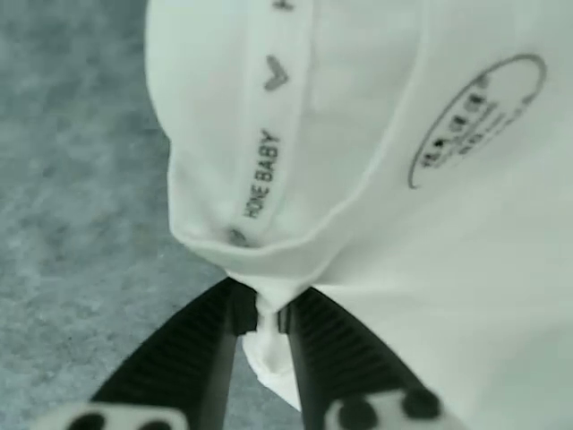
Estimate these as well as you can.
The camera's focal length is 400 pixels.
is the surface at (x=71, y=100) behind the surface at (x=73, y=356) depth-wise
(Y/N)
N

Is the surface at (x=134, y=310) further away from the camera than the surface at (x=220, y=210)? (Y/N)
Y

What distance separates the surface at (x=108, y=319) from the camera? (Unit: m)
0.131 metres

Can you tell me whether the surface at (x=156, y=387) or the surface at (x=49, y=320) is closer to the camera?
the surface at (x=156, y=387)

